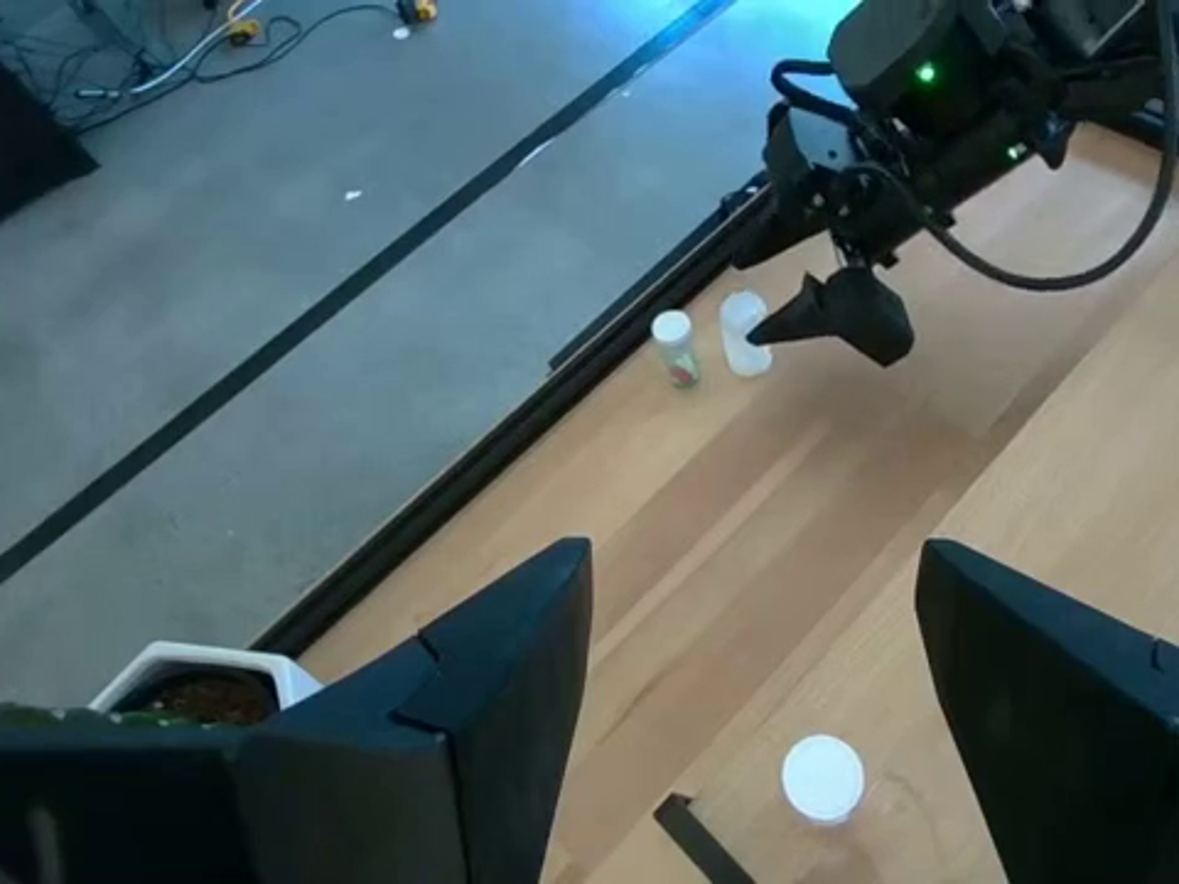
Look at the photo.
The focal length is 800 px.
Q: To grasp the white cap at pixel 824,769, what opening width is needed, in cm?
A: 2.6 cm
Q: Quick one: the small bottle at pixel 747,305 or the white cap at pixel 824,769, which is farther out from the camera?
A: the small bottle
